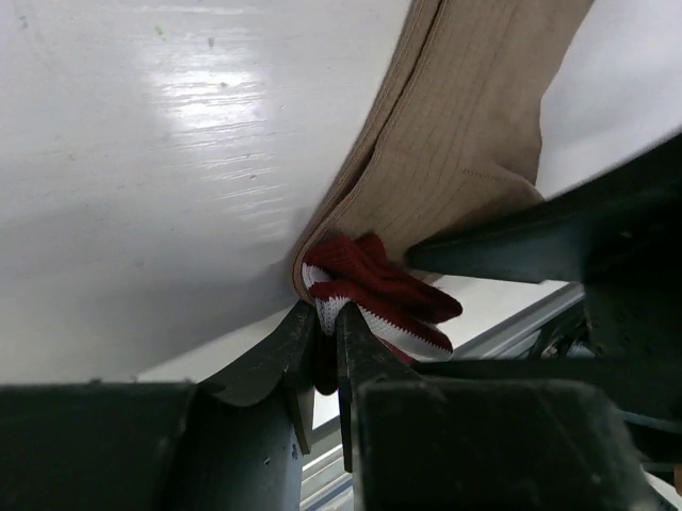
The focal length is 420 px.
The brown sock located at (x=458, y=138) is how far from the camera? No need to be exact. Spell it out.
Fifteen centimetres
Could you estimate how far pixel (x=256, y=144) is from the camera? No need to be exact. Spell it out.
Eleven centimetres
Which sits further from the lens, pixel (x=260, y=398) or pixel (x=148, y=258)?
Pixel (x=148, y=258)
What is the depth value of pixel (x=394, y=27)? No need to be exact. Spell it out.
Eleven centimetres
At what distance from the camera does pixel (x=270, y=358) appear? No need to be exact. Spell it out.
Nine centimetres
